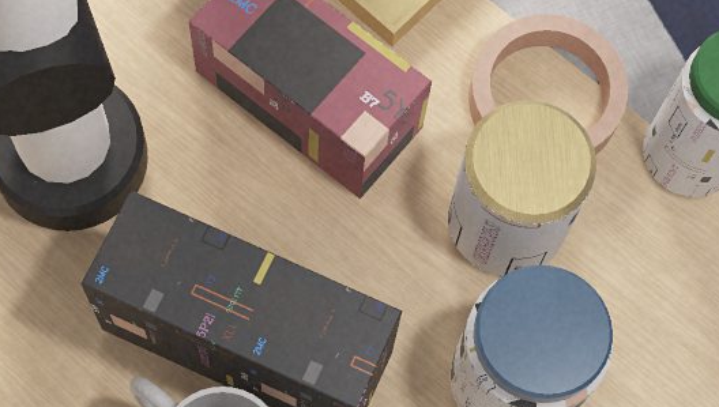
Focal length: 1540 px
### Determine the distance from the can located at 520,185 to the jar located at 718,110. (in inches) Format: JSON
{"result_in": 4.6}

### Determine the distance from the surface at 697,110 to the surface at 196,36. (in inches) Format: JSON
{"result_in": 11.8}

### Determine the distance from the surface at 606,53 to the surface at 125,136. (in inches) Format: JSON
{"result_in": 12.1}

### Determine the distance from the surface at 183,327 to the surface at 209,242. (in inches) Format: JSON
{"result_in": 2.0}

